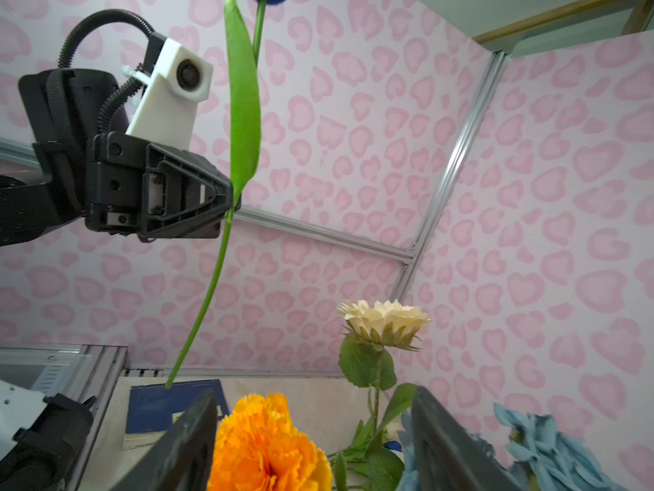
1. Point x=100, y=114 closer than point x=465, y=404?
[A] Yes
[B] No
A
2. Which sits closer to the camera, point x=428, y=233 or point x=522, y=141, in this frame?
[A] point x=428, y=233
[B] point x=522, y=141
B
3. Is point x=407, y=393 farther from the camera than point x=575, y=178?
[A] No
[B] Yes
A
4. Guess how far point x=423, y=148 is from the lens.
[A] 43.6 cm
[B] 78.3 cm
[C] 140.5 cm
B
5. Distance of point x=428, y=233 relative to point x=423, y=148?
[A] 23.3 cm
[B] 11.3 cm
A
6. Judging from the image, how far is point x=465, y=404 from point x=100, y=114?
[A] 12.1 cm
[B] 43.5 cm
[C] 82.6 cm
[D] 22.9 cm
C
